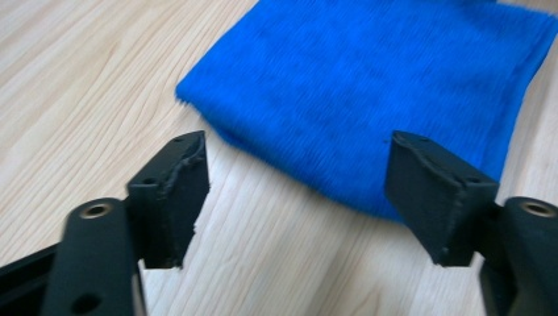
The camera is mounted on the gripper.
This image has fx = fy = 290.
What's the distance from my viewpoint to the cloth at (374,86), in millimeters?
Approximately 162mm.

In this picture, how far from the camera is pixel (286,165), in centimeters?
Approximately 14.3cm.

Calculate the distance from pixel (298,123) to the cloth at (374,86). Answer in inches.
Approximately 2.0in.

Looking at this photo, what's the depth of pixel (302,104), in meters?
Approximately 0.155m.

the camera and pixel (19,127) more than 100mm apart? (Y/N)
Y.

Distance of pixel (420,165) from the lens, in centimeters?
Approximately 8.4cm.

